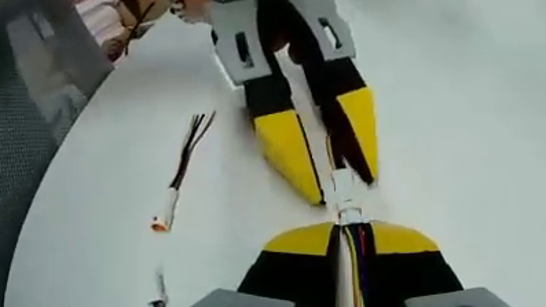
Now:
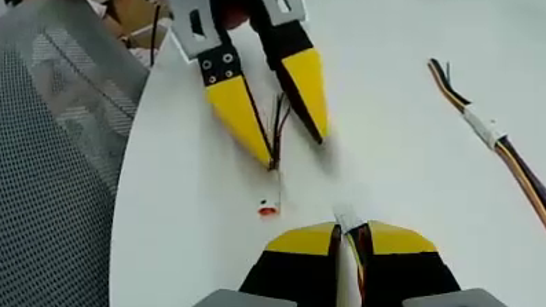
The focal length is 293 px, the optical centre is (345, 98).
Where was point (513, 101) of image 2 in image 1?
[419, 172]
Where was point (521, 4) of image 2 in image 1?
[504, 45]
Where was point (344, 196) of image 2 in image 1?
[172, 231]
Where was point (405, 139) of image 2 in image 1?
[255, 191]
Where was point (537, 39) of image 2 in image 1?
[502, 90]
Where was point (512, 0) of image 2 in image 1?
[494, 40]
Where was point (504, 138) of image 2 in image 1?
[359, 224]
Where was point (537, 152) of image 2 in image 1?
hidden
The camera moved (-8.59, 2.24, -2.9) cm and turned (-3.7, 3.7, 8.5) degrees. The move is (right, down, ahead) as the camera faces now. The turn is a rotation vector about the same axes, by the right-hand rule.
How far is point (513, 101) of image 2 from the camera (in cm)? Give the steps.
In image 1: (419, 172)
Lens distortion: too large to triangulate
Depth ≈ 18.5 cm
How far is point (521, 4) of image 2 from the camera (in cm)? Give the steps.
In image 1: (504, 45)
Lens distortion: too large to triangulate
Depth ≈ 31.8 cm
